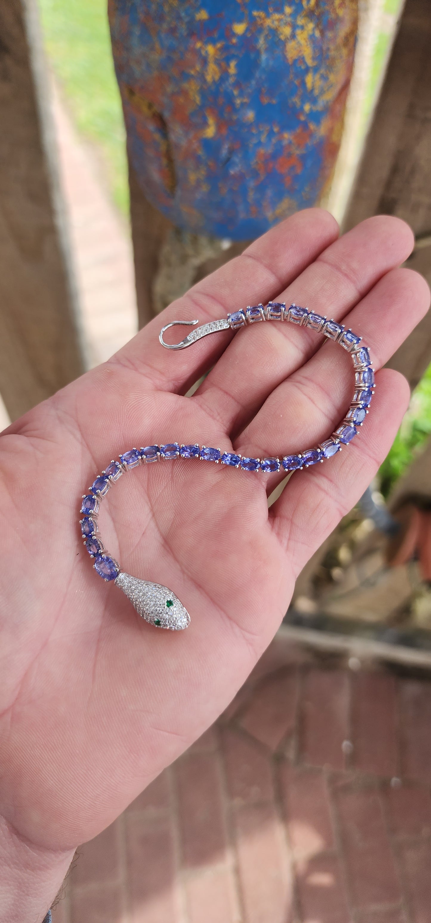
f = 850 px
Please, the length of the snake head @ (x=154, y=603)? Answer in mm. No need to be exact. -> 22
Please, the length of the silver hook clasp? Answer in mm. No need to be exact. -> 22
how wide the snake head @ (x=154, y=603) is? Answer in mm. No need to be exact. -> 10
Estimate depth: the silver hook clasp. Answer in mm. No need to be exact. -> 253
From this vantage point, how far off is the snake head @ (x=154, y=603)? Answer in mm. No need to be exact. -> 217
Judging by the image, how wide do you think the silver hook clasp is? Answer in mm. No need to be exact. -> 7
